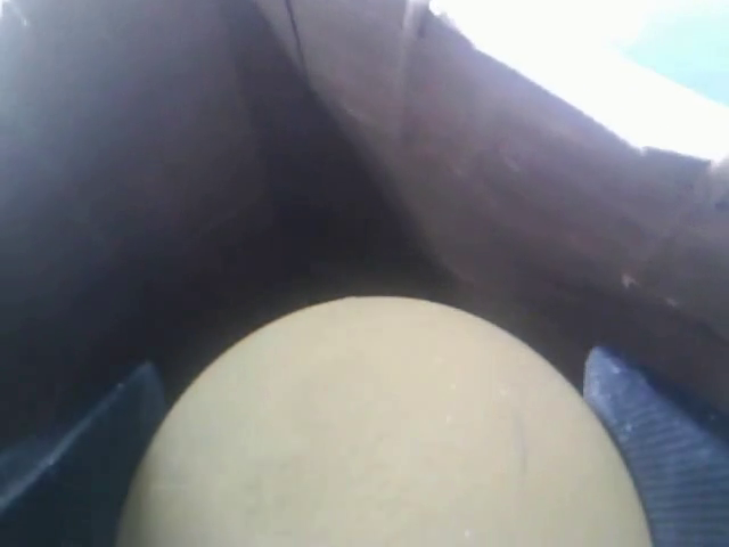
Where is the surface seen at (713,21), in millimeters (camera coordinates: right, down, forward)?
(305, -199, 492)

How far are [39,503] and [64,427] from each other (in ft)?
0.042

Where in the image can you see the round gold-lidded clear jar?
(387, 446)

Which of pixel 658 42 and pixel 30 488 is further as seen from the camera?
pixel 658 42

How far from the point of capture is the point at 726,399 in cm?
15.1

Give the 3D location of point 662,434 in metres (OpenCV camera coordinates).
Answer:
(0.050, 0.031, 0.095)

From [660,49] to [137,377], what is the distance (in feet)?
1.877

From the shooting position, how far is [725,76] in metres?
0.519

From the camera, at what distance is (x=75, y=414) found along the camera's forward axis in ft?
0.315

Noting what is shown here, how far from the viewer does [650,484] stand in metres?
0.099

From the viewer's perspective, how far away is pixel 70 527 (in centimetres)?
8.9

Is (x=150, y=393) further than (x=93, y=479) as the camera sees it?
Yes

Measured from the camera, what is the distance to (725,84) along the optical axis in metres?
0.523

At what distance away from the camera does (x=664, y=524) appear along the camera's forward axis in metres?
0.095

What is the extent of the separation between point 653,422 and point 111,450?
0.095 m

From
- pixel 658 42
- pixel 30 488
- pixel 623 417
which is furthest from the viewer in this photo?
pixel 658 42

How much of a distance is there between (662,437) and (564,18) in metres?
0.552

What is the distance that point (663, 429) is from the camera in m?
0.094
